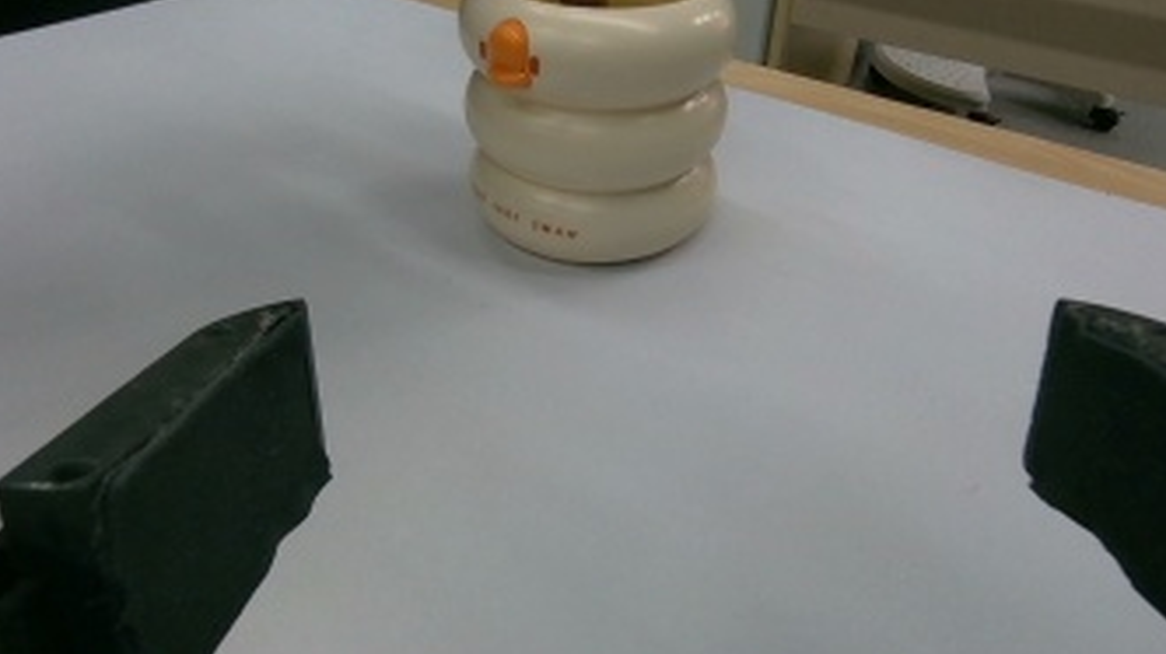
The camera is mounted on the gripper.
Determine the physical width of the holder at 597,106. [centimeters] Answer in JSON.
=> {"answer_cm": 9.7}
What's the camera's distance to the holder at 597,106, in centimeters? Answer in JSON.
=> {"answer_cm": 25.8}
